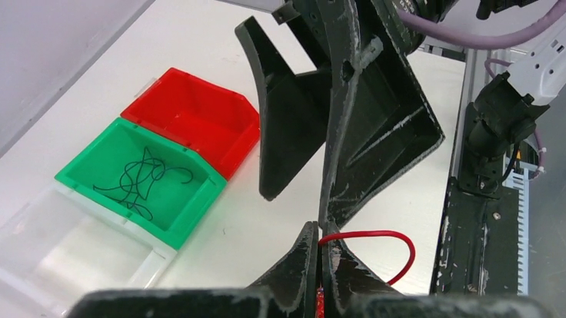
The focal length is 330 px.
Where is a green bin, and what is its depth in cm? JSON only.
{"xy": [86, 164], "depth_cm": 45.4}
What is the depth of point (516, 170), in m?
0.569
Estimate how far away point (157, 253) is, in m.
0.425
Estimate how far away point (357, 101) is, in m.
0.162
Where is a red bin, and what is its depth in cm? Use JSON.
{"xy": [186, 115], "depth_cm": 58.7}
